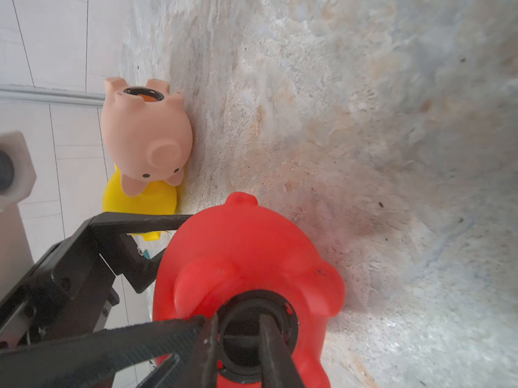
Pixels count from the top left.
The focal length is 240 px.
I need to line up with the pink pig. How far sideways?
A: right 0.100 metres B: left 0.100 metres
B: left 0.100 metres
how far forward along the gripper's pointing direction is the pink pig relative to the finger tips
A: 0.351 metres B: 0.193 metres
B: 0.193 metres
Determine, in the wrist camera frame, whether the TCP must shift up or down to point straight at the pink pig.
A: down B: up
B: up
